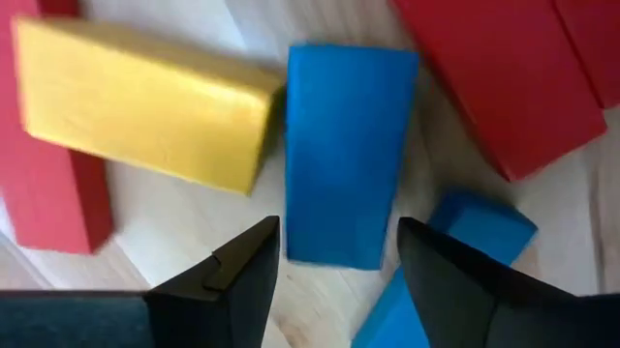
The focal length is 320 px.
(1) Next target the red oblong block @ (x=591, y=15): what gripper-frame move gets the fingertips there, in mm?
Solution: right by 57 mm / up by 66 mm / back by 13 mm
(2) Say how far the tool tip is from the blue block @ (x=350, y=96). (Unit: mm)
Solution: 50 mm
